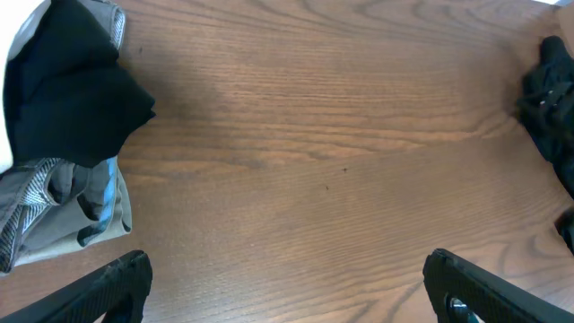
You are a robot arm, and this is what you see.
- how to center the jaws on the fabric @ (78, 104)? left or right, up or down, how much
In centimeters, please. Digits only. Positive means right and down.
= [-15.1, -1.8]
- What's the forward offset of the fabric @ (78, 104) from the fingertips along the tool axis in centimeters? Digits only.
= 13.4
